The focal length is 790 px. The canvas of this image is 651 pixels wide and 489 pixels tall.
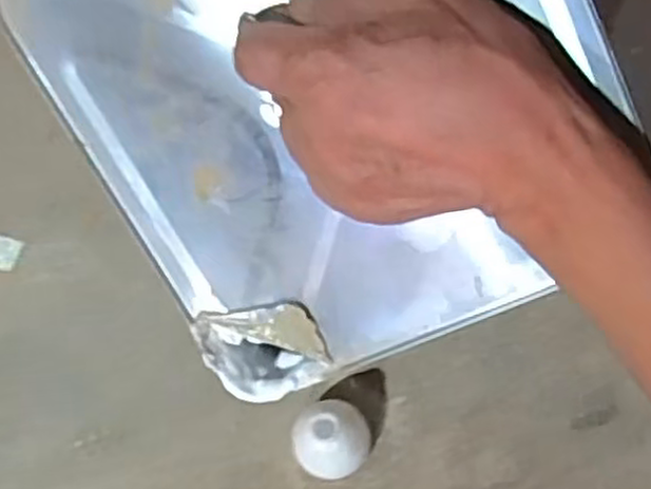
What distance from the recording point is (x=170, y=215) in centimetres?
39.8

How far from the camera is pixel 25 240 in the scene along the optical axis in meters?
0.772

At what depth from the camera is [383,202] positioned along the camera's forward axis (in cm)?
31.4

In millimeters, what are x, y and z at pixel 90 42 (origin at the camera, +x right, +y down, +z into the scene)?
(-104, -90, 379)

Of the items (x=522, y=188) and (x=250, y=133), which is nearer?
(x=522, y=188)

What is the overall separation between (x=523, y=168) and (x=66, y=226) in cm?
57.4

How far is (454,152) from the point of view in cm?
28.7

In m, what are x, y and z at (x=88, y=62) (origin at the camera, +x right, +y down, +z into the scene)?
(-0.106, -0.082, 0.382)

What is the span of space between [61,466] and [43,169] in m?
0.274

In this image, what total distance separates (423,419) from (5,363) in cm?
37.6

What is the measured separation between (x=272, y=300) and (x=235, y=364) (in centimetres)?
4.7

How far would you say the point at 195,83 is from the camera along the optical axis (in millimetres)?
371

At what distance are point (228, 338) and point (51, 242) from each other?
40.3cm

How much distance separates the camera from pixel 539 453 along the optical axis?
2.157ft

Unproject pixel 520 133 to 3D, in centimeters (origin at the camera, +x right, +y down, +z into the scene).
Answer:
(7.0, -3.9, 27.7)

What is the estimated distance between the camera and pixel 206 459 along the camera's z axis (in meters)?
0.683

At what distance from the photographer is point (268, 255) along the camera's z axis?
0.393 m

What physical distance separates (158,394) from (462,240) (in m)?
0.424

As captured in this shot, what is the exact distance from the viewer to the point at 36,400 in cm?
72.5
